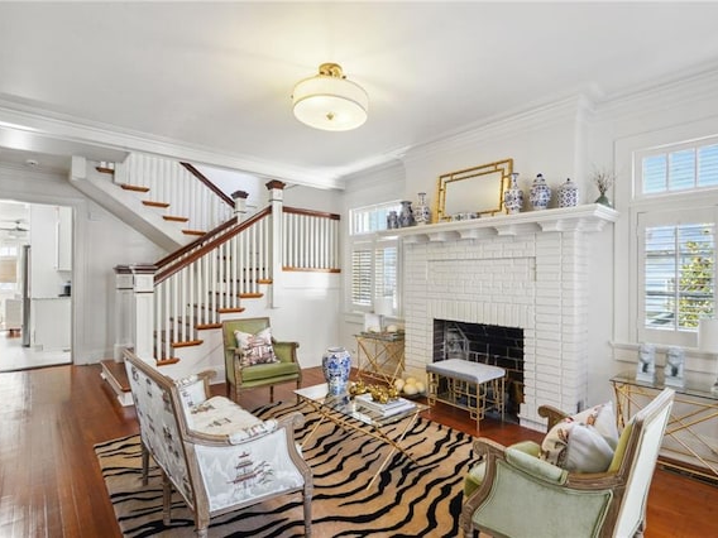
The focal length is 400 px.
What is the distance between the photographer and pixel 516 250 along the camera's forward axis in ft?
12.4

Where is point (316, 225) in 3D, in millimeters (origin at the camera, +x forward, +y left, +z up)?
(6221, 653, 682)

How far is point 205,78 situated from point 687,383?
441 centimetres

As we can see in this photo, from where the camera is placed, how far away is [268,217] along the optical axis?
5701 millimetres

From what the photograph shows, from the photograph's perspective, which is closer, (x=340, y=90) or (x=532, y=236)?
(x=340, y=90)

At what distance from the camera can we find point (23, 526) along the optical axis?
2303 millimetres

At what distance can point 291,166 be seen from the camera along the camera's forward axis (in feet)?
18.4

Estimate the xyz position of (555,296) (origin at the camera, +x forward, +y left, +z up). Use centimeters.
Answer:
(346, -176, -24)

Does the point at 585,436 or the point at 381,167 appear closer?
the point at 585,436

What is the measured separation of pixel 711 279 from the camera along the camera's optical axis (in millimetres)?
2855

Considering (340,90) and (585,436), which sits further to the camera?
(340,90)

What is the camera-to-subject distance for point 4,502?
254cm

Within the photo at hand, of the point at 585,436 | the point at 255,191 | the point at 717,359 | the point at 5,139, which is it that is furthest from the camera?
the point at 255,191

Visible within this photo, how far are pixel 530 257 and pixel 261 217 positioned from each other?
3624 millimetres

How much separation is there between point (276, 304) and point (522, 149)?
3.69 m

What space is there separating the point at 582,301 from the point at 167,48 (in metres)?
3.80

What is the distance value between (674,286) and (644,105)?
4.97ft

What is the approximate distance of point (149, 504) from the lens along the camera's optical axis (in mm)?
2493

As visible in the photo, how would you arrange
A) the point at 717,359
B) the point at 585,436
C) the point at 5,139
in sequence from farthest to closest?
the point at 5,139
the point at 717,359
the point at 585,436

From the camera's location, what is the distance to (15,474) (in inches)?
113

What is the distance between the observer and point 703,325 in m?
2.59

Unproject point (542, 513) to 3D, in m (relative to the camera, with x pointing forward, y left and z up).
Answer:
(1.63, -0.77, -1.03)

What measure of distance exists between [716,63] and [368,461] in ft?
12.8
